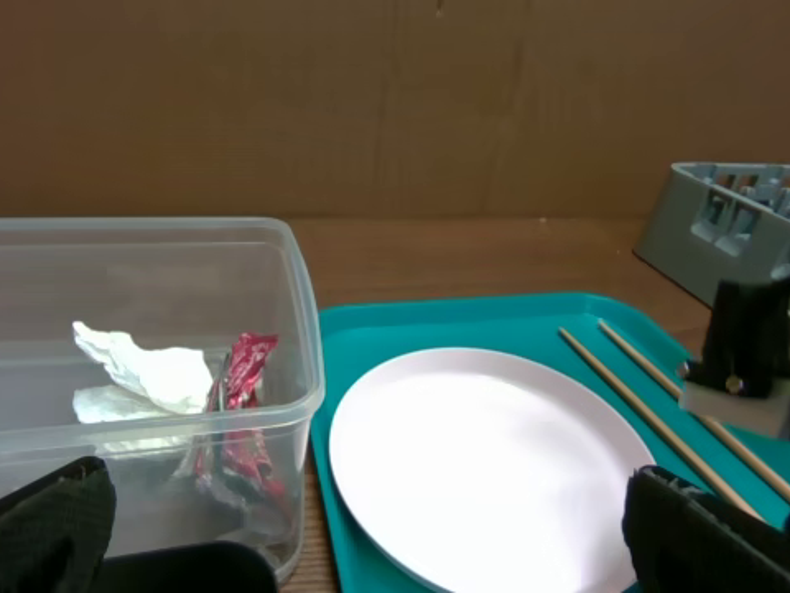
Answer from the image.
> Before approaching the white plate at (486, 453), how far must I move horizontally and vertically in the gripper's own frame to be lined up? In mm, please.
69 mm to the right; 151 mm down
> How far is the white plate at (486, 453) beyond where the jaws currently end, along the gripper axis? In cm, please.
17.4 cm
